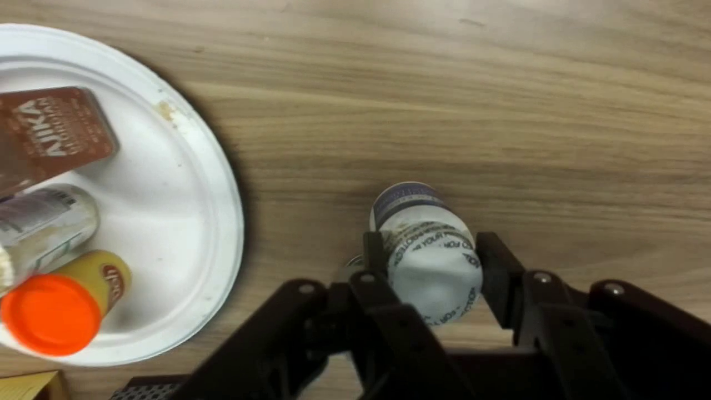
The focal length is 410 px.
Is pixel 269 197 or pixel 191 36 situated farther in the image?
pixel 269 197

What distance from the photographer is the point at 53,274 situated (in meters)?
0.228

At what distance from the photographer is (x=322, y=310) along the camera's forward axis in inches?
4.57

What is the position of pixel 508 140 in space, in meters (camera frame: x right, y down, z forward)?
(0.095, -0.039, 0.257)

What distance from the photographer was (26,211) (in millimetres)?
218

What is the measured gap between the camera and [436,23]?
23.5 centimetres

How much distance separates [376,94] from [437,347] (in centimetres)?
18.5

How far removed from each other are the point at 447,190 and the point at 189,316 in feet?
0.627

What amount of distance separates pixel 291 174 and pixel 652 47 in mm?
229

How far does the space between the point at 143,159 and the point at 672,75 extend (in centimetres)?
32.8

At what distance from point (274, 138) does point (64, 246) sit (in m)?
0.136

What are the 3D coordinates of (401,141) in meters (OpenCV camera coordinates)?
(0.028, -0.038, 0.257)

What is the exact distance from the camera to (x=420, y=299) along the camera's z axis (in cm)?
16.2

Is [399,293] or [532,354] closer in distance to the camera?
[532,354]

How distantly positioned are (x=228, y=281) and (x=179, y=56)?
0.140 meters

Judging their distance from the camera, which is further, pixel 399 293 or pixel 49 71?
pixel 49 71

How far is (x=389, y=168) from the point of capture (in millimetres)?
262

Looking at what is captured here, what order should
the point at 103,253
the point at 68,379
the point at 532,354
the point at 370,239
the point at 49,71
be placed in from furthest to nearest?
the point at 68,379, the point at 103,253, the point at 49,71, the point at 370,239, the point at 532,354

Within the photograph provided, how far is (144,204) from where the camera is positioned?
0.867 ft

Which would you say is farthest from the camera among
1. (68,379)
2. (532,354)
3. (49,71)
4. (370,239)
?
(68,379)

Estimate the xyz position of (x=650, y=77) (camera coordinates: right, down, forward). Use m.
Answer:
(0.177, -0.075, 0.246)

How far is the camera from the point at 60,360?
0.282 meters

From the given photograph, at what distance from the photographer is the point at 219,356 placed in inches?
3.61
